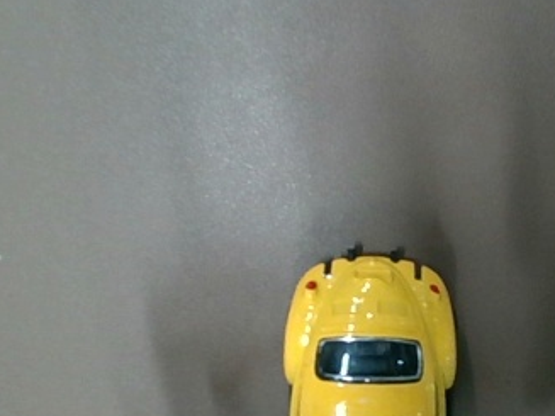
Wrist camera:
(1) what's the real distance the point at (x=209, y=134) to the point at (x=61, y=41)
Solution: 4.6 centimeters
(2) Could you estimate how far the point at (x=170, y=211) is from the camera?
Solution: 18.5 centimeters
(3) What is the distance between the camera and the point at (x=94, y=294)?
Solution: 19.1 centimeters
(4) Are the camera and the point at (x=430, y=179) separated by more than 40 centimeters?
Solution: No
